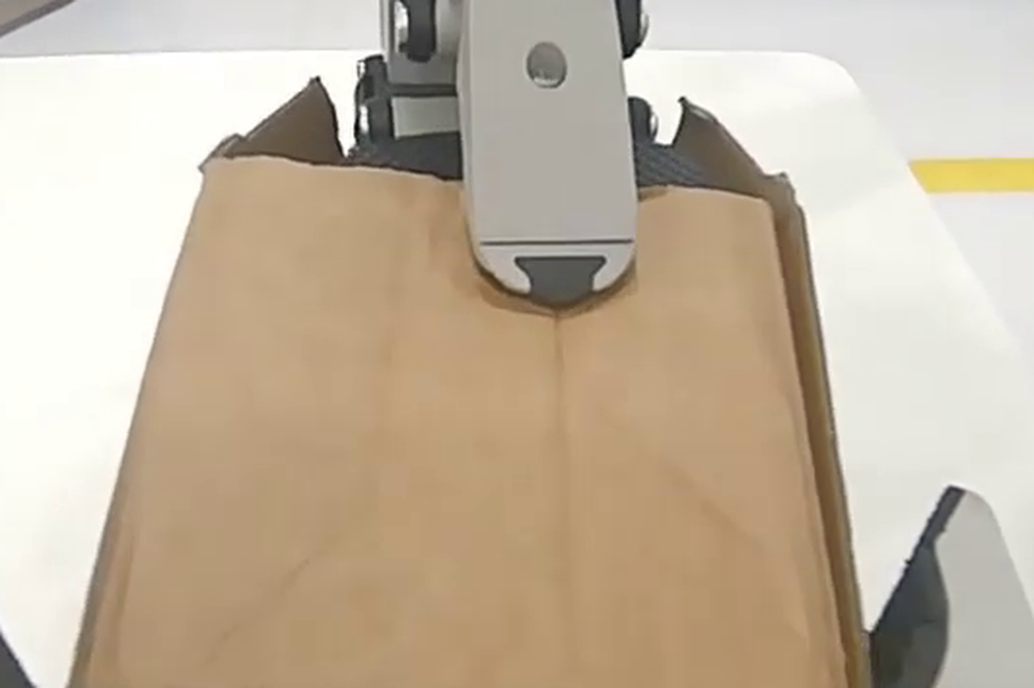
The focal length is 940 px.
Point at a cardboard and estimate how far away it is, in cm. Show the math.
Pixel: (455, 580)
Endpoints: (121, 467), (843, 507)
Span in pixels = √((843 − 121)² + (507 − 467)²) = 723 px
True span ≈ 8.2 cm
Depth = focal length × true span / span in pixels = 940 × 8.2 / 723 = 10.7 cm
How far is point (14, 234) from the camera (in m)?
0.434
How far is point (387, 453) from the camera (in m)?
0.107
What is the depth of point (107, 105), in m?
0.518
